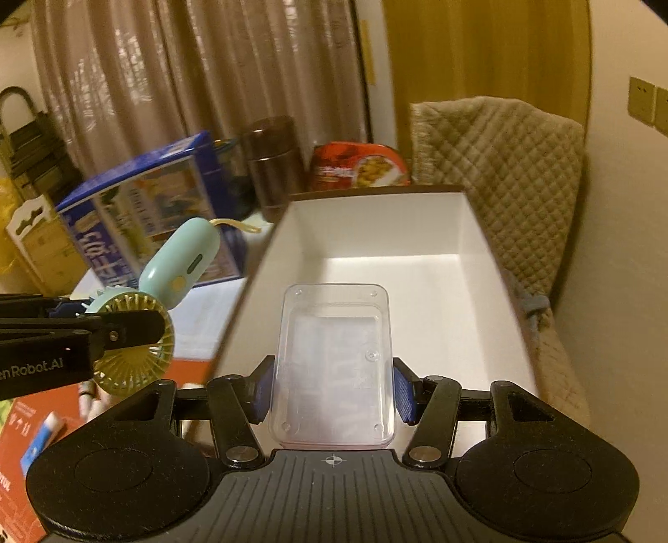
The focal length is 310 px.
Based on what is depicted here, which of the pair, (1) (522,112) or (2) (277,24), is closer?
(1) (522,112)

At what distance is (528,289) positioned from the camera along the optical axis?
2.353 feet

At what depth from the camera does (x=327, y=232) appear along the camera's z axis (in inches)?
17.80

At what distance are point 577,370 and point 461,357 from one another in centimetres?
65.9

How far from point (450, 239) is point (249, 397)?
16.01 inches

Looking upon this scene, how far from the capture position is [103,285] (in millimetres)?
464

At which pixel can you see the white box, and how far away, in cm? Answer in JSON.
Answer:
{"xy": [376, 226], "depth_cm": 43.5}

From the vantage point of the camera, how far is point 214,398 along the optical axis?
3.20 inches

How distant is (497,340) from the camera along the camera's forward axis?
0.882 feet

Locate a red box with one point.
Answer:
(25, 439)

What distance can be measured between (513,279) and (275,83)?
1252mm

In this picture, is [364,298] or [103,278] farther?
[103,278]

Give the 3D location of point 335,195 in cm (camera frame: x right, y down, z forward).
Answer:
(0.4, -12.7, 41.2)

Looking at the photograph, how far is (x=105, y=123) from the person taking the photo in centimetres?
121.9

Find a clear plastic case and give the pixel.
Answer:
[334, 364]

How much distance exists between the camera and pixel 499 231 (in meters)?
0.638

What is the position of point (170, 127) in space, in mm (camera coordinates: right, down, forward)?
(-840, -837, 1307)

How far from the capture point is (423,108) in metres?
0.504

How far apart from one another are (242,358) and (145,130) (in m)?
1.647

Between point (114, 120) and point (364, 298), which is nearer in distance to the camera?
point (364, 298)
